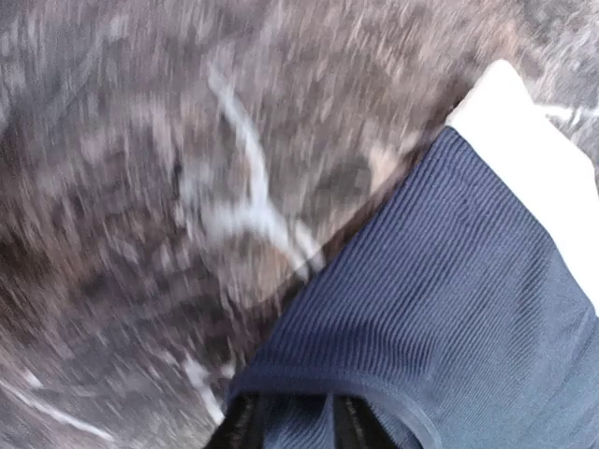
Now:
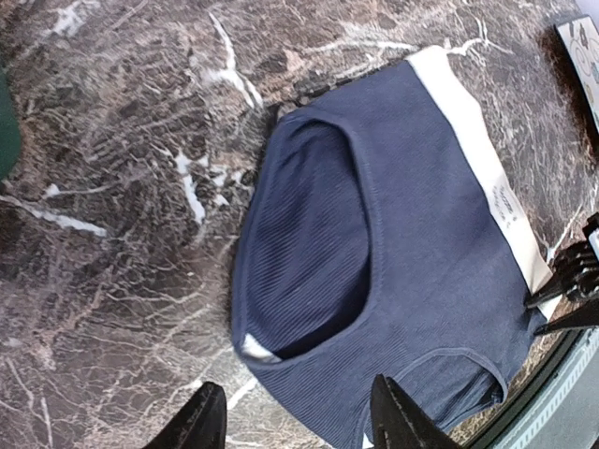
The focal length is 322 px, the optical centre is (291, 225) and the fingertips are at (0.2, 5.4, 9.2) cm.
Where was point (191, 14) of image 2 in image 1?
[172, 85]
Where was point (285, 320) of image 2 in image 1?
out of view
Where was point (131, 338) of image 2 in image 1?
out of view
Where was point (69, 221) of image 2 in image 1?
[66, 418]
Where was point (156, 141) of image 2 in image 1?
[150, 343]
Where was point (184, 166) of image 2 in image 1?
[200, 380]
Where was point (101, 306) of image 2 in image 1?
out of view
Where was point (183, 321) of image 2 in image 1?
out of view
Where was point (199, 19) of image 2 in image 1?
[189, 94]
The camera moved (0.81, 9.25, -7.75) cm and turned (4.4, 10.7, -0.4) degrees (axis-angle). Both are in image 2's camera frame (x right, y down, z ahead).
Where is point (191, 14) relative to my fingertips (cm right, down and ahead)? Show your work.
Same point in image 1: (172, 85)
Lens distortion: too large to triangulate
Depth ≈ 16.2 cm
Right of the camera ≈ -6.2 cm
Down from the camera ≈ -13.0 cm
From the fingertips = (right, down, depth) - fingertips = (-6.2, -13.0, 16.2) - (0.2, 5.4, 9.2) = (-6.4, -18.4, 7.0) cm
Between the fingers? no
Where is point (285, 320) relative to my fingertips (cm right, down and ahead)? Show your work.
Same point in image 1: out of view, so can't triangulate
Depth ≈ 17.8 cm
Right of the camera ≈ -0.3 cm
Down from the camera ≈ 5.4 cm
From the fingertips = (right, down, depth) - fingertips = (-0.3, 5.4, 17.8) - (0.2, 5.4, 9.2) = (-0.5, 0.0, 8.6) cm
Between the fingers? no
